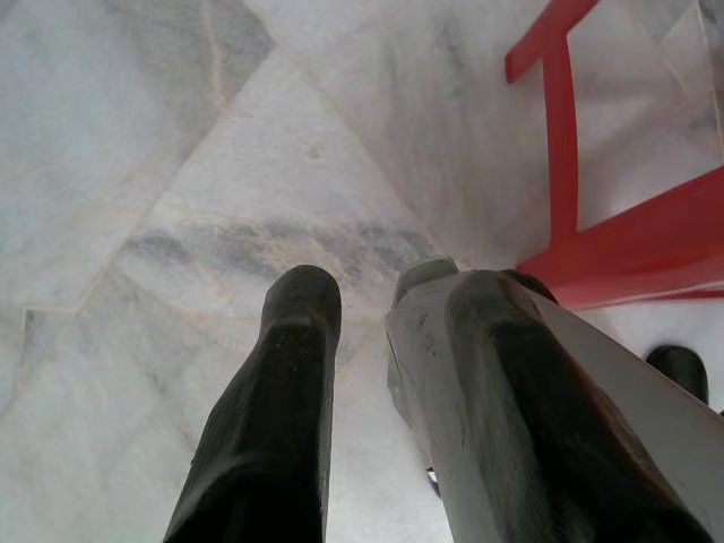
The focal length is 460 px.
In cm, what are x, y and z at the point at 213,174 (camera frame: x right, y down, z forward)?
(-19.0, -12.2, 55.7)

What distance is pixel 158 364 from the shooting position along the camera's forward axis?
0.553m

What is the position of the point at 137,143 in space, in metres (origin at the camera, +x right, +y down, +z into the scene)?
(-0.287, -0.163, 0.562)

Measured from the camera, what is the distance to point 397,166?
0.550 metres

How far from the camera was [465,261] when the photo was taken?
1.786 feet

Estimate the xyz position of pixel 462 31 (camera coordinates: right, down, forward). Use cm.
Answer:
(11.3, -29.6, 55.1)

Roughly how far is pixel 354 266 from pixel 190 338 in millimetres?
218

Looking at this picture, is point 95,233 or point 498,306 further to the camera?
point 95,233

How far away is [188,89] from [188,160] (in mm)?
88

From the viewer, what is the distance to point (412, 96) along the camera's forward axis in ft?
1.807

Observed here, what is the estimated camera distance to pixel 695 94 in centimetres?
54.6

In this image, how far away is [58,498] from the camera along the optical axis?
0.551 metres

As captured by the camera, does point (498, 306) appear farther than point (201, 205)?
No

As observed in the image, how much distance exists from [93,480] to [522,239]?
59.2 cm

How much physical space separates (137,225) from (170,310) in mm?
113

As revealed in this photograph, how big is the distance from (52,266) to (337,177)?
1.217 ft

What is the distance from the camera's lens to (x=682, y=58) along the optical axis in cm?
54.7

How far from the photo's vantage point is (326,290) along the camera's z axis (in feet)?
0.312

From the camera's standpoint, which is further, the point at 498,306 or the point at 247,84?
the point at 247,84

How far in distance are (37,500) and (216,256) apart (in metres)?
0.367

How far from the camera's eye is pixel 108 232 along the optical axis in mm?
560
